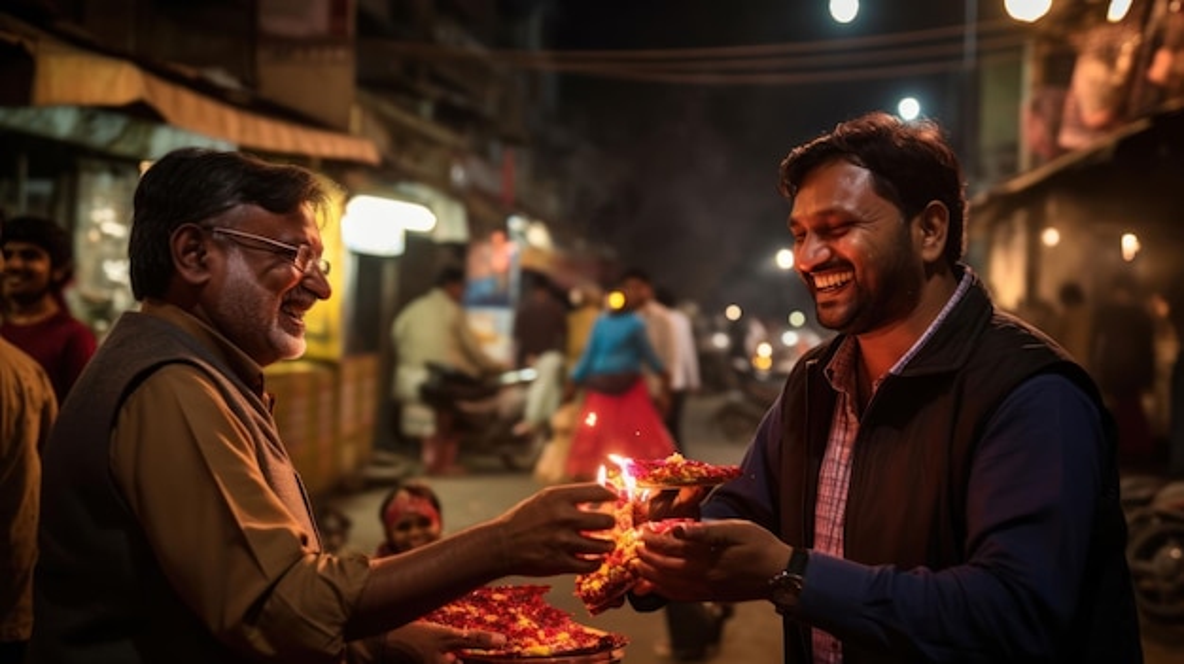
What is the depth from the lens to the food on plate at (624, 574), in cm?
285.0
